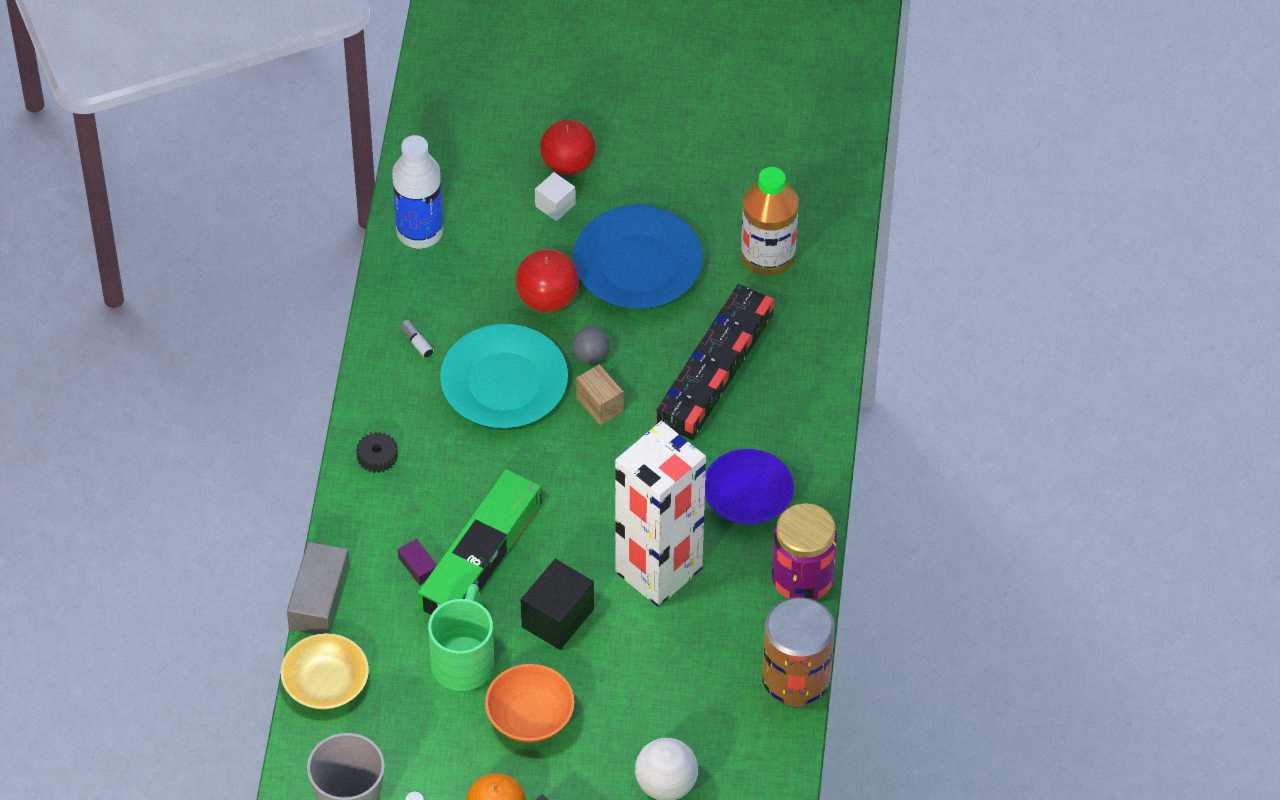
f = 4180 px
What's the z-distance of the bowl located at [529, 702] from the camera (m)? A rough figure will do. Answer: 4.5 m.
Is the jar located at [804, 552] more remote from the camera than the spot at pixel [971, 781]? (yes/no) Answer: No.
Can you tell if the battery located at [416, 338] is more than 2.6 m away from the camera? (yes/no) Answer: Yes.
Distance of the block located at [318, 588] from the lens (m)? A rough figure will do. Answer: 4.5 m.
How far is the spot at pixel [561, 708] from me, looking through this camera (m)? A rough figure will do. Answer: 4.5 m.
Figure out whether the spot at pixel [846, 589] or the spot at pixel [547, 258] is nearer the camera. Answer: The spot at pixel [547, 258].
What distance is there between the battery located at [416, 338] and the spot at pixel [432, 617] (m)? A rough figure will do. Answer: 0.4 m.
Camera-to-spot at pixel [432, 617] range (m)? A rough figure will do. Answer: 4.5 m.
